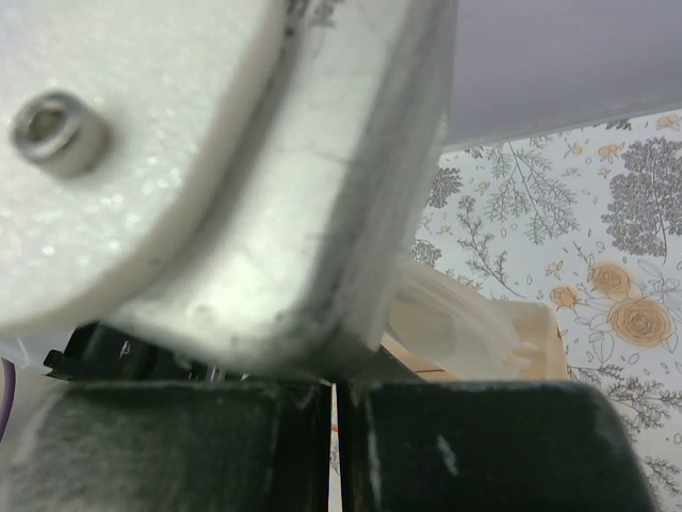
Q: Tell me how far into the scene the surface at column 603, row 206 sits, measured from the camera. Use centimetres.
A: Estimated at 38.0 centimetres.
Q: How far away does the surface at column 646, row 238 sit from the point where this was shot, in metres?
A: Close to 0.352 metres.
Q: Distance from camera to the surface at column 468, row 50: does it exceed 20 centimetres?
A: Yep.
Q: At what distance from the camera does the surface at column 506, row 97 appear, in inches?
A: Estimated at 18.8 inches.
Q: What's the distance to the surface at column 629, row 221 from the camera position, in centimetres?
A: I'd say 36.4 centimetres.
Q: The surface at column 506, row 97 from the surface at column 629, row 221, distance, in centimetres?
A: Somewhere around 20.0 centimetres.
